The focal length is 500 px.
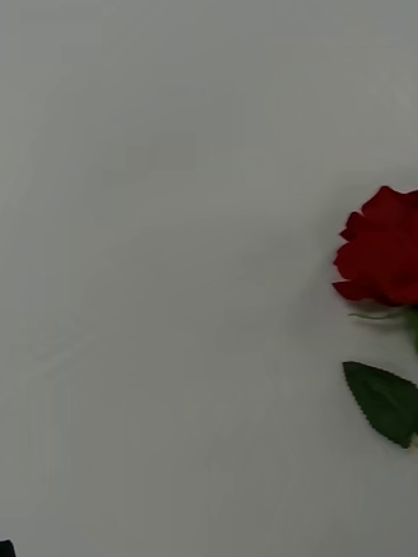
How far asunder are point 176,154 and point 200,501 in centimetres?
20.0

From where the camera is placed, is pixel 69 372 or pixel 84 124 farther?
pixel 84 124

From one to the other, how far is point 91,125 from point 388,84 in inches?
7.77

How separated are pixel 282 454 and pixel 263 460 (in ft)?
0.035

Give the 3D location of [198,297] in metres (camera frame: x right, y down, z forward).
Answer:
(-0.006, 0.011, 0.282)

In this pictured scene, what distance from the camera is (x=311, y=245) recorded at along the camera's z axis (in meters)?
0.295

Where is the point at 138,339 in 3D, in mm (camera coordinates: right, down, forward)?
(-38, 34, 273)

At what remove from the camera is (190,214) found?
0.982 ft

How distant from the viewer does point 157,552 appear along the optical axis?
238 mm

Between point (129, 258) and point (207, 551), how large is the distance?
0.527ft

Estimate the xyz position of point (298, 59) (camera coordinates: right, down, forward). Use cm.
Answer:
(6.1, -14.7, 34.1)

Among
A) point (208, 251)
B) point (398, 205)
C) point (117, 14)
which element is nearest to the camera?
point (398, 205)

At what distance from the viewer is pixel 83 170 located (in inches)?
12.09

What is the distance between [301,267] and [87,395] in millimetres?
139

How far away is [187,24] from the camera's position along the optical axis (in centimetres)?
34.7

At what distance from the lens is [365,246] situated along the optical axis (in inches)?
9.69

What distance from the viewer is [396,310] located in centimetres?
28.3

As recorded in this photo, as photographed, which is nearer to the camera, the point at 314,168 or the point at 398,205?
the point at 398,205

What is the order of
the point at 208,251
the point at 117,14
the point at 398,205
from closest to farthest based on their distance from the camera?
the point at 398,205 → the point at 208,251 → the point at 117,14

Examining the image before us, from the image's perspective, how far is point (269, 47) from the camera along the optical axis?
1.125ft

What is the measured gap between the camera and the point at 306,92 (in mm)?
332

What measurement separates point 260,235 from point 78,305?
11.1 centimetres

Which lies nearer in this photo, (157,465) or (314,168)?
(157,465)
